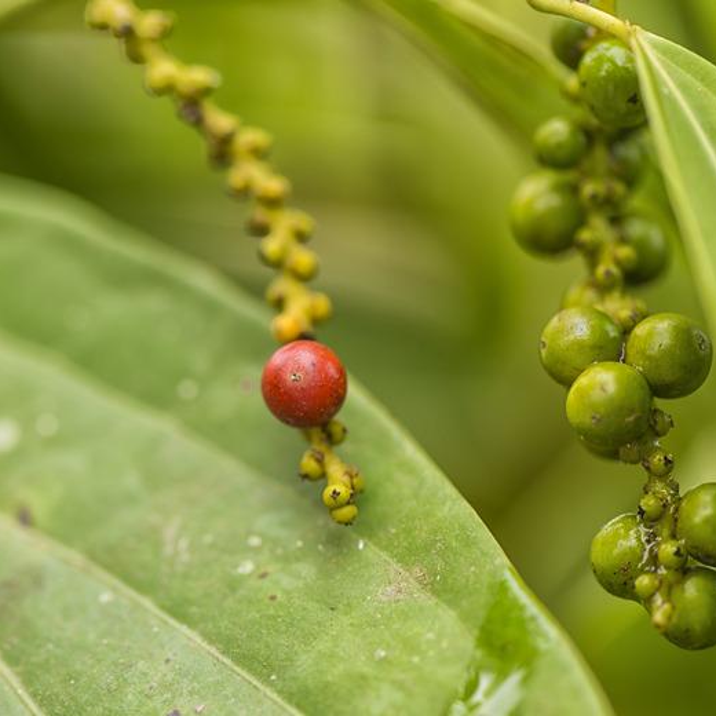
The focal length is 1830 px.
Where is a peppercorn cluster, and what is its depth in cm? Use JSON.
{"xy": [625, 344], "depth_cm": 11.1}
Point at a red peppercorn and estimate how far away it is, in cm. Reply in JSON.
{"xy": [304, 384], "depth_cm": 11.4}
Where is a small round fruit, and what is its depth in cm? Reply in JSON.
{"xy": [612, 84], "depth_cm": 11.2}
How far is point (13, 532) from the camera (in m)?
0.129
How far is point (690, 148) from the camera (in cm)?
10.3
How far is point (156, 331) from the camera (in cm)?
13.8
